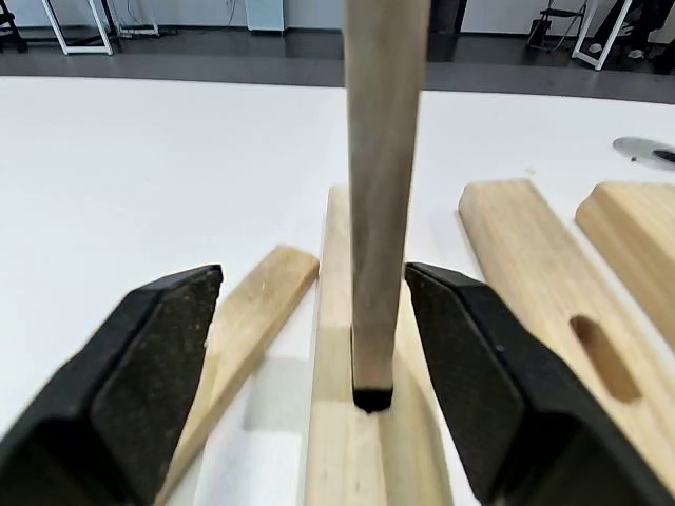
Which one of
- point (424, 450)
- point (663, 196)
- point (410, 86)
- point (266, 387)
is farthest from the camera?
point (663, 196)

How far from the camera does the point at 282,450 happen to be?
105 mm

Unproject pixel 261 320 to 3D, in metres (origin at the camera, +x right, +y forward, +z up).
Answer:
(-0.028, 0.130, -0.024)

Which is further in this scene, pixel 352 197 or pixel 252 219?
pixel 252 219

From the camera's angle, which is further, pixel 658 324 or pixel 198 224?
pixel 198 224

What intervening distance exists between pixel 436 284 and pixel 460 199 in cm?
15.7

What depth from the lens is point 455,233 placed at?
190mm

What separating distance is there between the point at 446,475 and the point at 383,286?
66 millimetres

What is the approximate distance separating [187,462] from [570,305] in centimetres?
15.0

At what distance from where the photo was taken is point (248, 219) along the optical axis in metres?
0.201

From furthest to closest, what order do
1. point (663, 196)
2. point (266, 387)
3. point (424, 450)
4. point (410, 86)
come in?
point (663, 196), point (266, 387), point (424, 450), point (410, 86)

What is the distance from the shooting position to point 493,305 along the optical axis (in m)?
0.066

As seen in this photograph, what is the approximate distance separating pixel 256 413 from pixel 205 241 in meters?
0.108

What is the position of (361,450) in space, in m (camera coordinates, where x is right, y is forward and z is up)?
(0.009, 0.093, -0.055)

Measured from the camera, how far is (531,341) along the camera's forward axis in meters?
0.058

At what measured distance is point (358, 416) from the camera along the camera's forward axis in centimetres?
10.0

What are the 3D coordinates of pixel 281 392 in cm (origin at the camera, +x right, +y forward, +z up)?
(-1.8, 11.9, -4.9)

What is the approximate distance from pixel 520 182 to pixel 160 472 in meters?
0.211

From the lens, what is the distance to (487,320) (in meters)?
0.062

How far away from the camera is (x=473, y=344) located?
62 mm

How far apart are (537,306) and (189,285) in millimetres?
129

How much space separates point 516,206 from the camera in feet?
0.575

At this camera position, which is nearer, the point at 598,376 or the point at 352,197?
the point at 352,197
